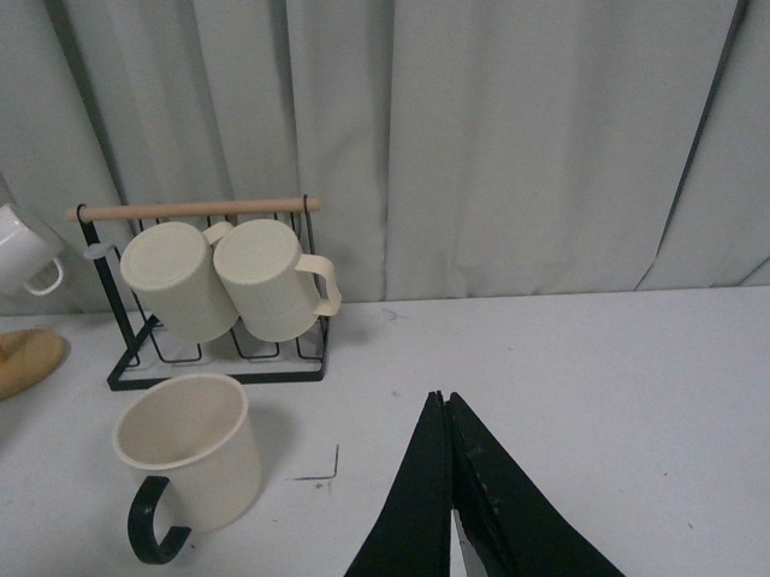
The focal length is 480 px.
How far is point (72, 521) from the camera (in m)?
0.37
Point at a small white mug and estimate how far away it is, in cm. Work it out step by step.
Pixel: (30, 245)
Endpoints: (31, 215), (31, 292)
Apparent size = 292 - 215 = 77 px
Actual size ~ 8.0 cm
Depth = focal length * actual size / apparent size = 480 * 8.0 / 77 = 49.9 cm
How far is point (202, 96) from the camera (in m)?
0.46
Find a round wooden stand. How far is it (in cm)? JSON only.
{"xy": [30, 354], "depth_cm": 53.5}
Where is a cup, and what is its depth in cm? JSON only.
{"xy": [185, 444], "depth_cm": 39.9}
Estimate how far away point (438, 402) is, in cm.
9.3
